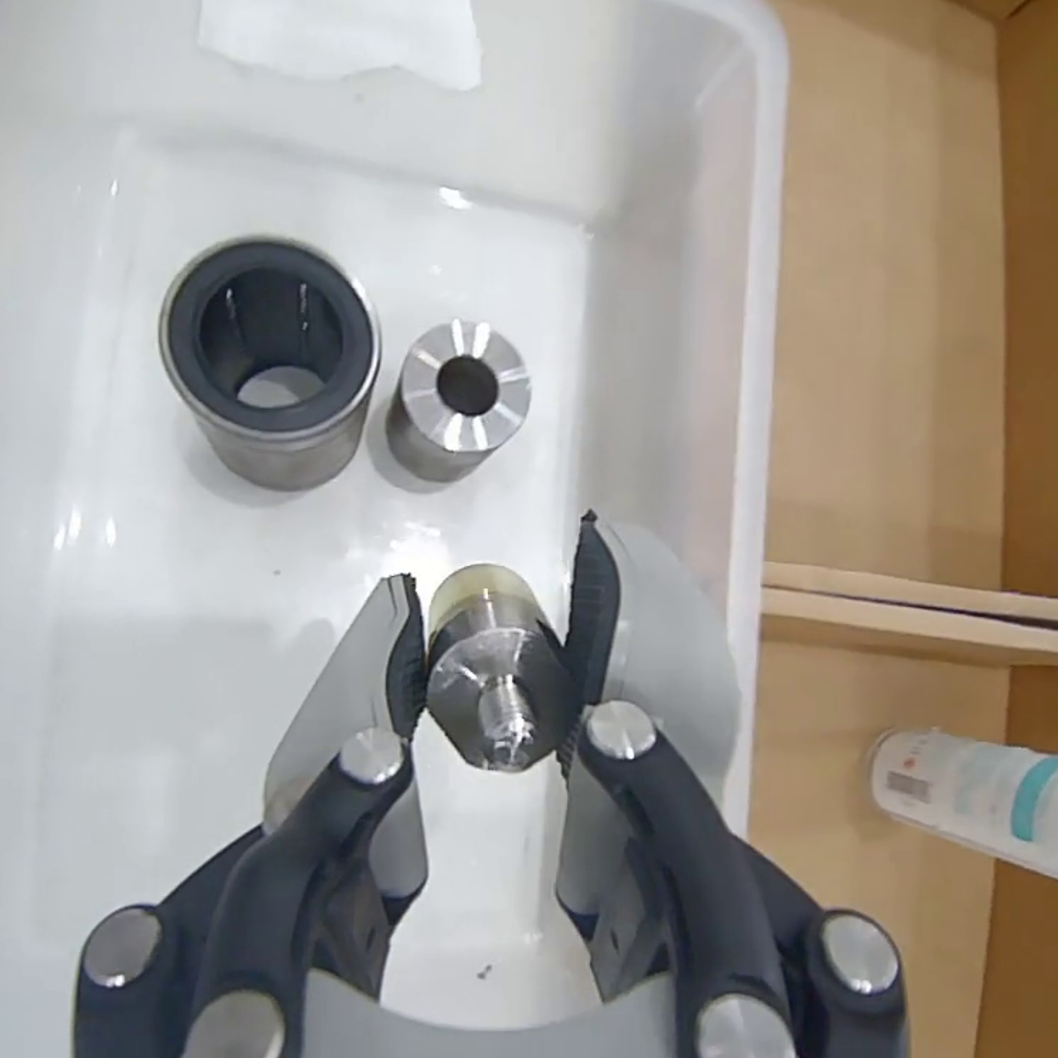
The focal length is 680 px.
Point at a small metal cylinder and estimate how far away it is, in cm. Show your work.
Location: (465, 385)
Endpoints: (407, 355), (498, 446)
Apparent size = sqrt((498 - 407)^2 + (446 - 355)^2) = 129 px
Physical size ≈ 3.6 cm
Depth = focal length * physical size / apparent size = 680 * 3.6 / 129 = 19.0 cm
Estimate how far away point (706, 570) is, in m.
0.18
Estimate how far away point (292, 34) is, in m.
0.19
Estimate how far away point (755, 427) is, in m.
0.17
